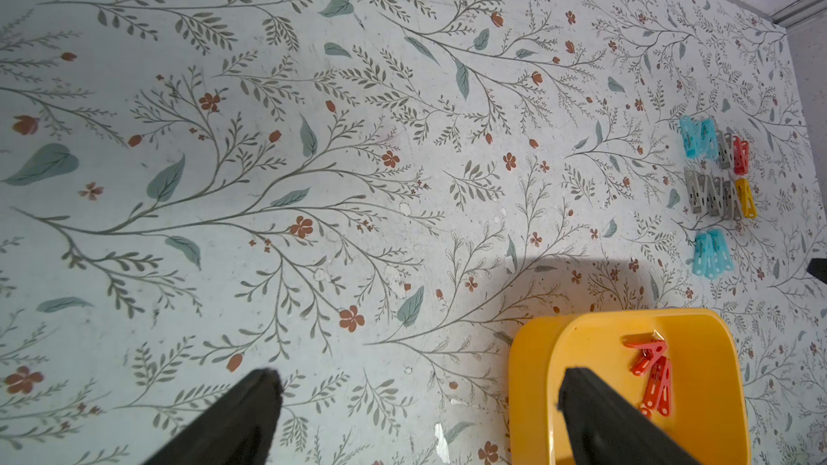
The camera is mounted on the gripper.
From the hand's current position, the yellow box at x=555, y=343 is to the right.
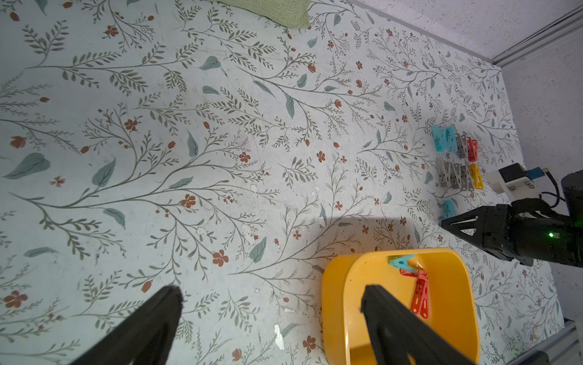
From the hand's current position, the yellow box at x=349, y=274 is to the right.
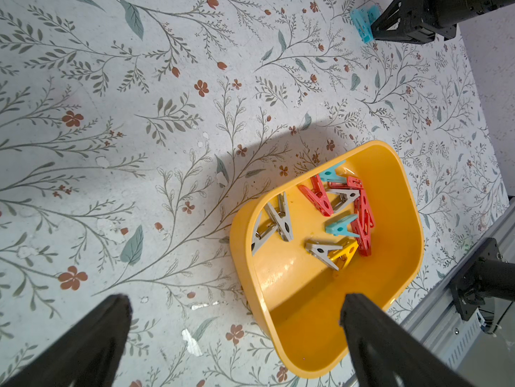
From the hand's current position, the shallow yellow plastic storage box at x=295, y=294 is to the right.
